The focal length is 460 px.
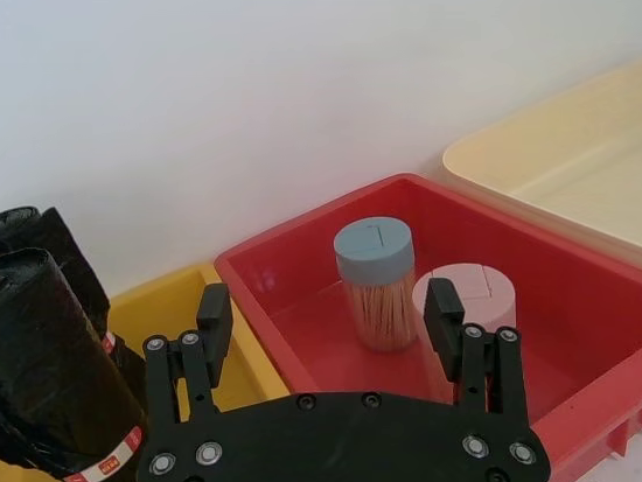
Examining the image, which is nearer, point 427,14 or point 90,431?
point 90,431

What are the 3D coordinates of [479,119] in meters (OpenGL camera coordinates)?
(0.150, 0.115, -0.438)

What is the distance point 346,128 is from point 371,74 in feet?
0.156

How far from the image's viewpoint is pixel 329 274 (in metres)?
0.388

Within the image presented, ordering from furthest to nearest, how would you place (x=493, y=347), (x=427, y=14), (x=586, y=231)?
(x=427, y=14)
(x=586, y=231)
(x=493, y=347)

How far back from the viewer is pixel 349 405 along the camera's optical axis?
4.82 inches

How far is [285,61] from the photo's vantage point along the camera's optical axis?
1.089ft

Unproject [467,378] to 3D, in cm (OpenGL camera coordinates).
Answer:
(4.5, -4.2, -14.0)

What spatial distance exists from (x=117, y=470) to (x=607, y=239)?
0.270m

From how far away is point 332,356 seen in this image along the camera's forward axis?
1.062 feet

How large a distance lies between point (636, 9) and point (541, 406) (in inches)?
18.00

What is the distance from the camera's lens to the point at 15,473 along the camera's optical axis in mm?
292

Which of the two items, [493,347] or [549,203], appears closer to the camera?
[493,347]

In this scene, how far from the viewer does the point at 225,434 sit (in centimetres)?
11.7

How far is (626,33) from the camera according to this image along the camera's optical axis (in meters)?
0.492

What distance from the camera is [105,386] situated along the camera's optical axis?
18.4 centimetres

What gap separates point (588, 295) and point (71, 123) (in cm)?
32.4

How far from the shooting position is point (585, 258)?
0.841 ft

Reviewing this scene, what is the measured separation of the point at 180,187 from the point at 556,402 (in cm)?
27.8

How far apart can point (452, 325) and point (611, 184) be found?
396 millimetres

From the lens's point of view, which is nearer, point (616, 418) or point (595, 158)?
point (616, 418)

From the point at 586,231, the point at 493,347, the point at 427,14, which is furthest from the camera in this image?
the point at 427,14

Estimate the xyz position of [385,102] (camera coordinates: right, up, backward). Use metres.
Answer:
(0.054, 0.116, -0.385)
